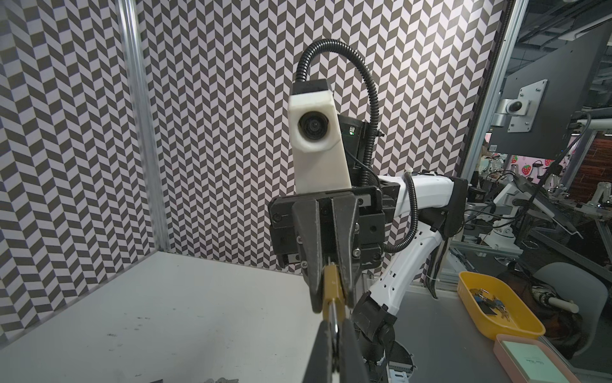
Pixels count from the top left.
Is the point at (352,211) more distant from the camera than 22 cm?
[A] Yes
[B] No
[B]

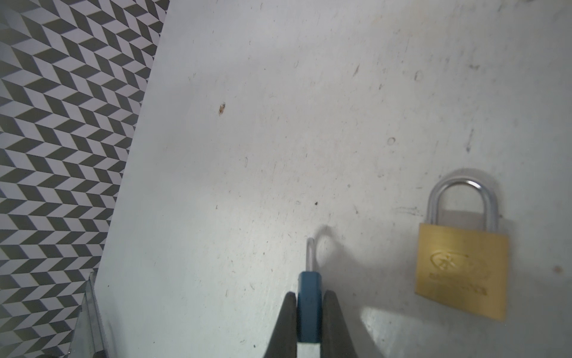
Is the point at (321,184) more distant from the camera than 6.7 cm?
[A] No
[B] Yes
[B]

